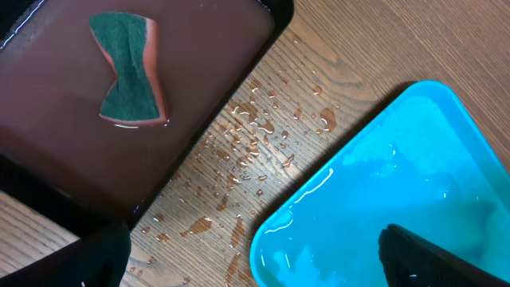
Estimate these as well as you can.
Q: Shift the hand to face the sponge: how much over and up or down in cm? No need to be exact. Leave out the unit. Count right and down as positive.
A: (-11, -6)
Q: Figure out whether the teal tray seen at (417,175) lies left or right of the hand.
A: right
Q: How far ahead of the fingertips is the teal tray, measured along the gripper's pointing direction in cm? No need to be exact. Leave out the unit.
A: 19
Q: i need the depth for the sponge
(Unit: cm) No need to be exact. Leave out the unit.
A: 21
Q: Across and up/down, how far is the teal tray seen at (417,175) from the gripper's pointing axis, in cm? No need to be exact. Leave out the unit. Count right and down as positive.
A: (19, 9)
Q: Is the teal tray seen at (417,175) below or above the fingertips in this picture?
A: above
